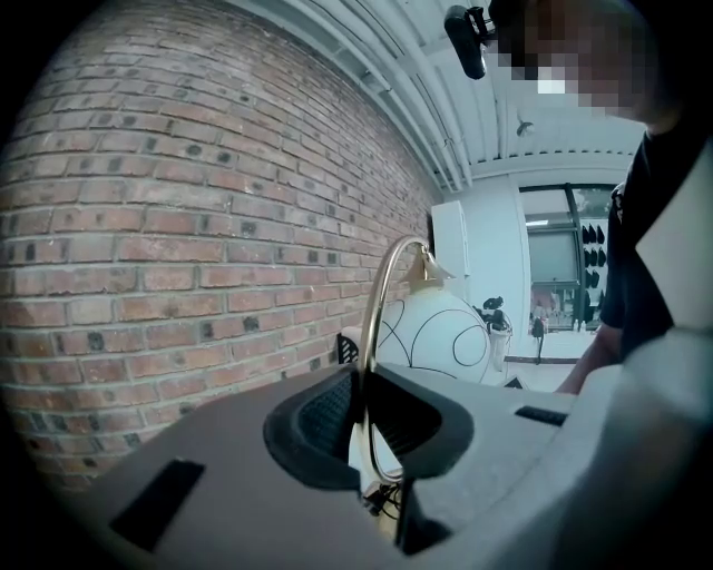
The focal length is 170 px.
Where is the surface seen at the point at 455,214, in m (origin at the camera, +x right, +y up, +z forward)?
(0.840, 0.598, 1.276)

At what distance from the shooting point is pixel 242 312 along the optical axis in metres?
0.350

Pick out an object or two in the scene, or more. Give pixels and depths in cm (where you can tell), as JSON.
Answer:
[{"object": "shade", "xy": [436, 333]}, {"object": "brass stem", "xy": [373, 324], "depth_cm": 9.9}]

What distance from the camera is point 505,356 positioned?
1058 mm

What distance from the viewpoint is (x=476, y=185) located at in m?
1.961

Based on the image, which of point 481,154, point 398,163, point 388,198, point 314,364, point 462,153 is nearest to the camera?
point 314,364

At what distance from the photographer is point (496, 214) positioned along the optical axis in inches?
72.86

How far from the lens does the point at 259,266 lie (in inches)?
15.07

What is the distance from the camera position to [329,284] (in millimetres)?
563

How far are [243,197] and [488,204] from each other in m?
2.794

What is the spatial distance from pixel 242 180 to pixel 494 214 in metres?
2.767

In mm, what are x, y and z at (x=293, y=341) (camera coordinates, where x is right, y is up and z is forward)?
(-187, -169, 454)

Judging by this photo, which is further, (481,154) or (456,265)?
(481,154)

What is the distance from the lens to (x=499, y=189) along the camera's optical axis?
1.781 metres

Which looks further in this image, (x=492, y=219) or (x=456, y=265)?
(x=492, y=219)

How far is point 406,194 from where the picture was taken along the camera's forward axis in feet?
3.590

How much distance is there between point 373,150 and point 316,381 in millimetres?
1068

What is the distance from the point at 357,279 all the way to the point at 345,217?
0.823ft
